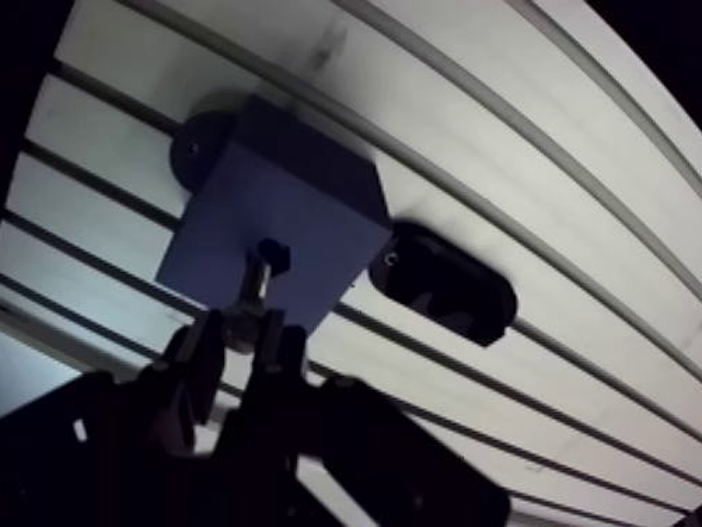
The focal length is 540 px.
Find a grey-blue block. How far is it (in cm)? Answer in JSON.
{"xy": [290, 191], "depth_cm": 20.5}
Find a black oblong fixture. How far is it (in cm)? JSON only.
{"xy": [425, 274], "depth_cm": 28.6}
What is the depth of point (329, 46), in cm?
23.9
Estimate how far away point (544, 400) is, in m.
0.385
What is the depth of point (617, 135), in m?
0.266
